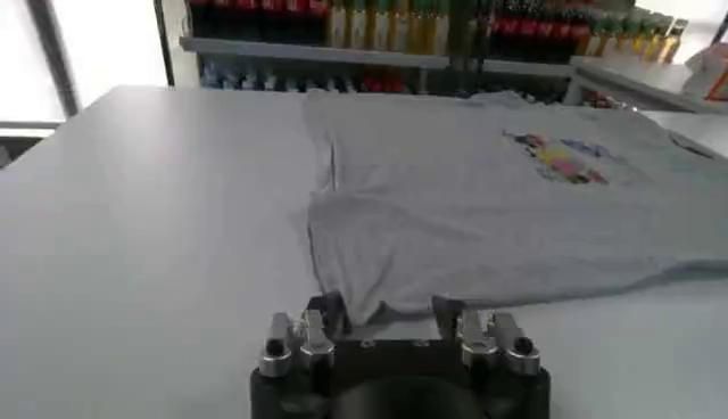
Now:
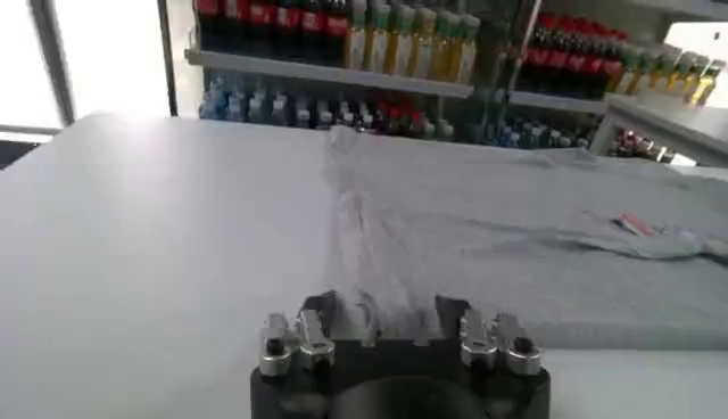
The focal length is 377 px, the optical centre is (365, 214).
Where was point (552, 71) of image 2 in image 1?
[523, 39]
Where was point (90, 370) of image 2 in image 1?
[152, 224]
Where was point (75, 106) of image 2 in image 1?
[77, 100]
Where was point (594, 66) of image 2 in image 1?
[563, 32]
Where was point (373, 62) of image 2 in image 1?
[354, 39]
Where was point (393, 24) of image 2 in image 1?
[370, 2]
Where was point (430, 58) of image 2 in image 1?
[407, 33]
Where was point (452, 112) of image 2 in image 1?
[432, 83]
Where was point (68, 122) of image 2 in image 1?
[72, 114]
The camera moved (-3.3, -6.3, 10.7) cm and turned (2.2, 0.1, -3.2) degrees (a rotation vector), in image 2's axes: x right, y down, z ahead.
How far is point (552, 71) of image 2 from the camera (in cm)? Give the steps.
Same point in image 1: (523, 39)
Lens distortion: small
Corrected for the turn = (523, 39) rotated by (-2.2, -0.1, 3.2) degrees = (529, 65)
Disparity in x = 529 - 552 = -23 px
Pixels from centre = 529 - 365 = 164 px
Depth = (focal length * move right - pixels from centre * move ahead) / disparity = (377 * (-3.3) - 164 * 10.7) / (-23) = (-1244.1 - 1754.8) / (-23) = -2998.9 / (-23) = 130.4 cm
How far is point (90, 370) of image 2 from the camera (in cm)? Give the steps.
Same point in image 1: (152, 224)
Lens distortion: small
Corrected for the turn = (152, 224) rotated by (-2.2, -0.1, 3.2) degrees = (150, 227)
Disparity in y = 227 - 370 = -143 px
Pixels from centre = 227 - 214 = 13 px
Depth = (focal length * move down - pixels from centre * move ahead) / disparity = (377 * (-6.3) - 13 * 10.7) / (-143) = (-2375.1 - 139.1) / (-143) = -2514.2 / (-143) = 17.6 cm
